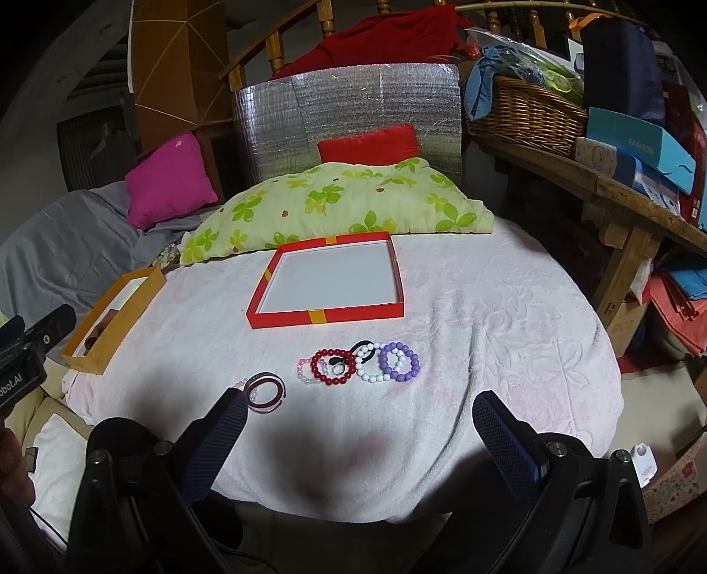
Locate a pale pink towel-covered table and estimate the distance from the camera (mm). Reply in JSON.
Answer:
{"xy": [486, 309], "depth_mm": 433}

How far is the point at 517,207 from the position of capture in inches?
40.92

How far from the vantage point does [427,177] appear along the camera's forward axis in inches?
29.42

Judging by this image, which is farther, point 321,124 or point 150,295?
point 321,124

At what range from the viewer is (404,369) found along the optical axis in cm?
35.7

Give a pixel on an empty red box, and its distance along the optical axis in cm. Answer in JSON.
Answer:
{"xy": [327, 317], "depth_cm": 43.3}

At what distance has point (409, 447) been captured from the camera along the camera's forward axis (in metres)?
0.289

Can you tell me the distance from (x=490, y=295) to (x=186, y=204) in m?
1.031

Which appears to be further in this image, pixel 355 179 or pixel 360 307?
pixel 355 179

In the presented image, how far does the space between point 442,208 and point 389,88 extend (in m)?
0.695

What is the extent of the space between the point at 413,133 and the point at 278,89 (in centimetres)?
62.7

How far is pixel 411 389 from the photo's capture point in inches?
13.20

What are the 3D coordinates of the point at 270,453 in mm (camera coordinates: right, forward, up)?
(-110, 294, -177)

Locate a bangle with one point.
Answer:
[265, 392]

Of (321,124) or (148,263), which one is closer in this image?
(148,263)

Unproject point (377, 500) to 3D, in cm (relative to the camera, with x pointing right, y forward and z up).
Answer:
(2.3, 27.3, -23.0)

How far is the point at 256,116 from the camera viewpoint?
938mm

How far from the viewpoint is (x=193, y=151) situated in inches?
31.31

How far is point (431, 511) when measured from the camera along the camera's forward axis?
274mm

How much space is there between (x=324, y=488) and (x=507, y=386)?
0.887 ft
